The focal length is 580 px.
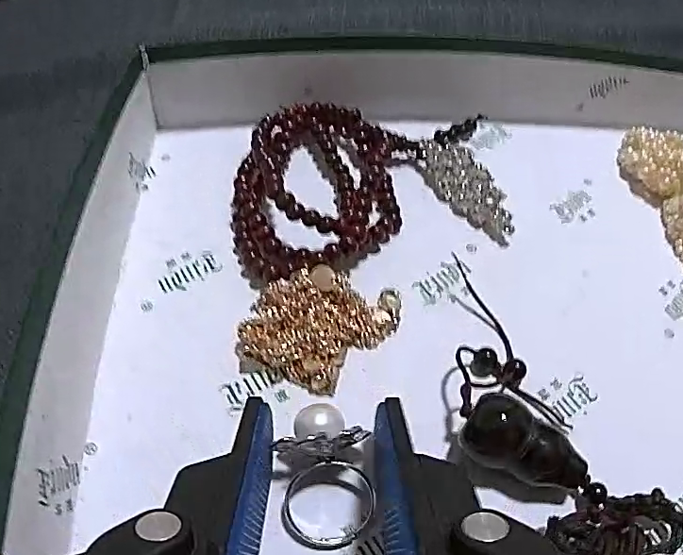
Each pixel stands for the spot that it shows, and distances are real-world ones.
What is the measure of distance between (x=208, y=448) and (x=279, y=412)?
19 mm

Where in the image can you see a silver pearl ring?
(324,475)

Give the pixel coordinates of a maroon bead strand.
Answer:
[310,206]

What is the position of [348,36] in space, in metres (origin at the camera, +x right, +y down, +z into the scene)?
(0.003, -0.082, 0.187)

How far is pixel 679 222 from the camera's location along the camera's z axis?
6.73 inches

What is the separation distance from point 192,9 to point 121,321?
231mm

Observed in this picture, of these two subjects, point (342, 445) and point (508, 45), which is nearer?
point (342, 445)

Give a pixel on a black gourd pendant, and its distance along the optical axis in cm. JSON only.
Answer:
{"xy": [522, 433], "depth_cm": 11.7}

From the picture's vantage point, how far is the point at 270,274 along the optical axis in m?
0.15

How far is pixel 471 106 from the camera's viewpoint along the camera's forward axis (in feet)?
0.67

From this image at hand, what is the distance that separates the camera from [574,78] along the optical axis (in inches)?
7.77

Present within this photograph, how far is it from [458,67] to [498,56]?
0.02m

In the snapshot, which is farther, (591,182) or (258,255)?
(591,182)

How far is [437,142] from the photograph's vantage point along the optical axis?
0.634 feet

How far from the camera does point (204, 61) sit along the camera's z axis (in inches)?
7.34

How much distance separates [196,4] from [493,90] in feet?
0.67

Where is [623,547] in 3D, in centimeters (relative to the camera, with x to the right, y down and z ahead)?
(5.9, 5.6, 10.2)

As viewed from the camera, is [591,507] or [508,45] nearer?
[591,507]

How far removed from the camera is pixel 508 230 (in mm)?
172

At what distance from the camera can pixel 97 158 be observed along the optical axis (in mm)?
150
